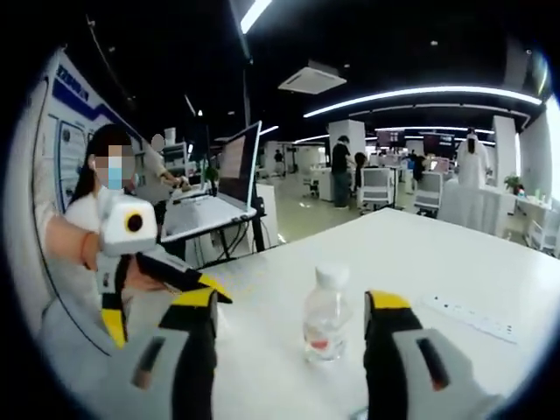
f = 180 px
Which of the surface at column 424, row 129 and the monitor at column 241, row 166 is at the greater distance from the camera?

The surface at column 424, row 129.

What distance separates the surface at column 346, row 116 from the camera? Roughly is fine.

509cm.

I'm trying to figure out how much farther back the surface at column 299, row 268 is than the surface at column 328, row 361. Any idea? Roughly is fine.

28cm.

Looking at this photo, what's the depth of the surface at column 217, row 210? Roughly is fine.

54cm.

State how much farther from the camera the surface at column 298, row 223 is than the surface at column 196, row 301. Roughly is fine.

290cm.

